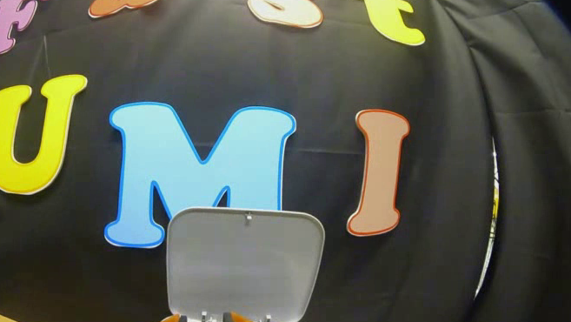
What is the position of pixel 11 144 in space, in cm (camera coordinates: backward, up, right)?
(-38.4, 7.3, -58.2)

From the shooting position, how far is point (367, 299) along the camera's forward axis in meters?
0.57

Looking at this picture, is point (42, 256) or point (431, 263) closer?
point (42, 256)

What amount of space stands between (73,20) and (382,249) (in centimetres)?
98.7

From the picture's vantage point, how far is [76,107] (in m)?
0.44

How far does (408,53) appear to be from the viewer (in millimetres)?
665

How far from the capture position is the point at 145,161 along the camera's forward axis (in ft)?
1.49

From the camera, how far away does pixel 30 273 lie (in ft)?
1.19

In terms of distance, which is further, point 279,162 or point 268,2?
point 268,2

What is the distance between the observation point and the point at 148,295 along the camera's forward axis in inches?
17.09

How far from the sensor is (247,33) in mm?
560

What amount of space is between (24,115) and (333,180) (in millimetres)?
696

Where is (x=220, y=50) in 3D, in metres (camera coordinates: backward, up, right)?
(-0.536, 0.268, -0.120)

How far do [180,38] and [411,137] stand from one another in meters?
0.58

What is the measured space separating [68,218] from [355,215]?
1.938 feet

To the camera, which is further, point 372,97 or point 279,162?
point 372,97

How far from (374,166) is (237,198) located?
30.4 cm

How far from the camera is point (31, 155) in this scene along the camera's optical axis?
15.73 inches

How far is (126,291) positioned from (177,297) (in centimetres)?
22.5

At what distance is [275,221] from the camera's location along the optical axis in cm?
32.0

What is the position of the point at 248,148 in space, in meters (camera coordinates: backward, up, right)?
(-0.508, 0.026, -0.068)
